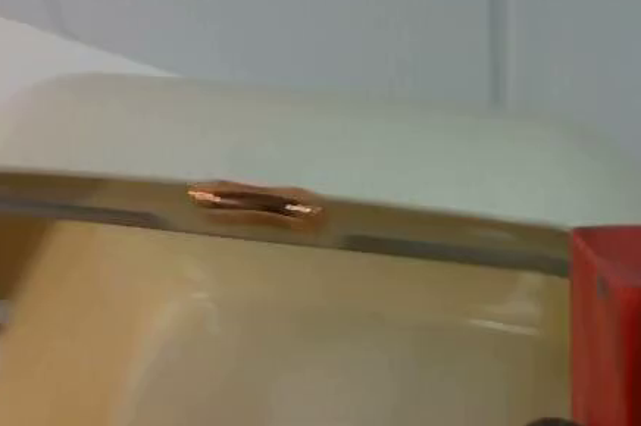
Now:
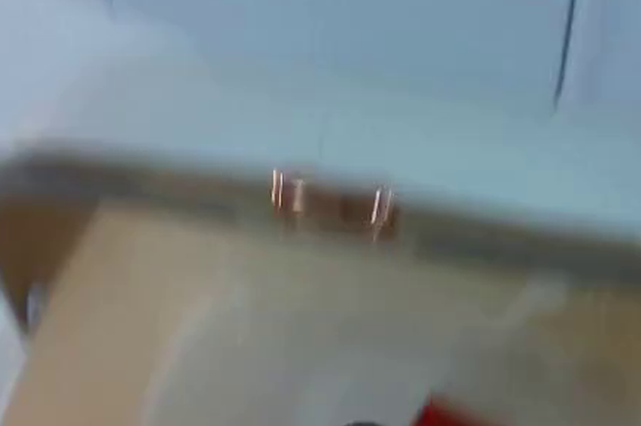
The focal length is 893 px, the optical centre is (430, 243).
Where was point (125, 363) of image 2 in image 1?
[97, 362]
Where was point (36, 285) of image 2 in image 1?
[0, 292]
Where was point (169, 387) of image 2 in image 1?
[142, 382]
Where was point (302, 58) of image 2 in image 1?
[251, 60]
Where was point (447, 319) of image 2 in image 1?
[403, 299]
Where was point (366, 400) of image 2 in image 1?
[330, 381]
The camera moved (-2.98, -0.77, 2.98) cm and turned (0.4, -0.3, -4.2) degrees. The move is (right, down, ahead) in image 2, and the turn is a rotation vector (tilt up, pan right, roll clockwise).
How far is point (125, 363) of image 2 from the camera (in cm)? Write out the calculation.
Match in image 1: (97, 362)
Lens distortion: small
Corrected for the turn = (97, 362) rotated by (-0.4, 0.3, 4.2) degrees = (94, 344)
Shift in x = 94 - 125 = -31 px
Pixels from centre = 94 - 430 = -336 px
Depth = (focal length * move right - pixels from centre * move ahead) / shift = (893 * (-2.98) - (-336) * 2.98) / (-31) = (-2661.14 - (-1001.28)) / (-31) = -1659.86 / (-31) = 53.5 cm
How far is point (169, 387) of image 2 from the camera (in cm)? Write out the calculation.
Match in image 1: (142, 382)
Lens distortion: small
Corrected for the turn = (142, 382) rotated by (-0.4, 0.3, 4.2) degrees = (137, 367)
Shift in x = 137 - 169 = -32 px
Pixels from centre = 137 - 430 = -293 px
Depth = (focal length * move right - pixels from centre * move ahead) / shift = (893 * (-2.98) - (-293) * 2.98) / (-32) = (-2661.14 - (-873.14)) / (-32) = -1788 / (-32) = 55.9 cm
